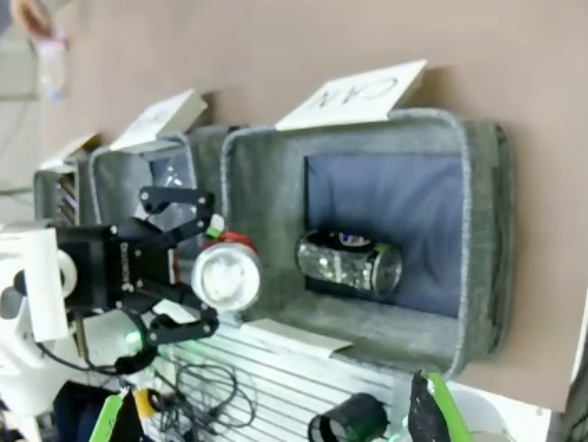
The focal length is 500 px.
Which horizontal direction in the image must a gripper holding the red can at x=224, y=276 go to deliver it to the silver can at x=349, y=261, right or left?
right

Seen from the camera, which direction should I sweep my arm to get from the silver can at x=349, y=261 over to the red can at x=224, y=276: left or right?
left

